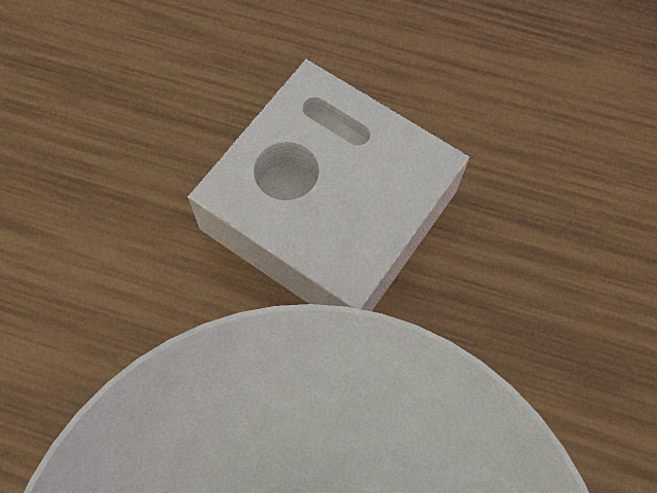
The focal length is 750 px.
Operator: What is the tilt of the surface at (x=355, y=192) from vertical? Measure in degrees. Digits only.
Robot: 90
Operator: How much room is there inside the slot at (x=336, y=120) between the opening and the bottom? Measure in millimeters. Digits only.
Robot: 9
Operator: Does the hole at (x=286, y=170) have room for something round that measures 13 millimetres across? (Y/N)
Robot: Y.
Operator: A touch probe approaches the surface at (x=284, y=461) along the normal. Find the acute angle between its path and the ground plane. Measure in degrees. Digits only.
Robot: 47
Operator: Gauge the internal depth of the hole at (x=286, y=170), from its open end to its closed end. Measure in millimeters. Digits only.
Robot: 20
